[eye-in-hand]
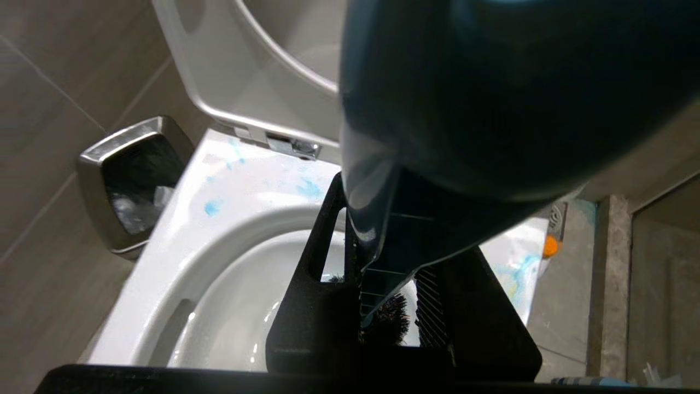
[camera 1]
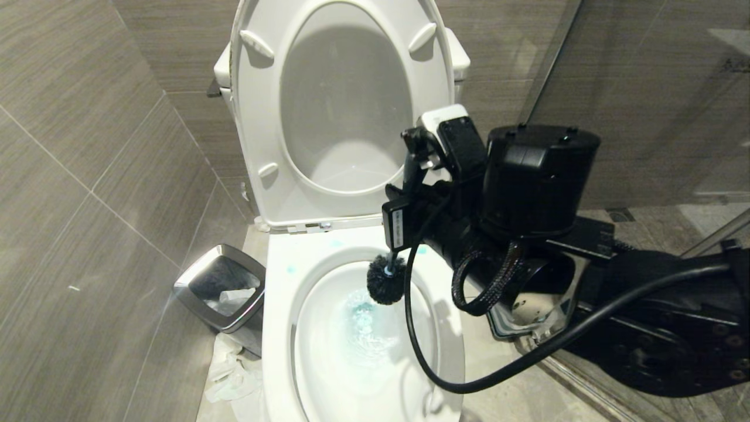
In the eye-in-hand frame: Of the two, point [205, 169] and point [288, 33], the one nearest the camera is point [288, 33].
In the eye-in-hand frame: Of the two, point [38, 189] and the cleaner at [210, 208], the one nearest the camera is the cleaner at [210, 208].
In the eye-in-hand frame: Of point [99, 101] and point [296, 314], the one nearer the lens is point [296, 314].
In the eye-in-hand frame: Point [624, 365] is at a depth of 608 mm.
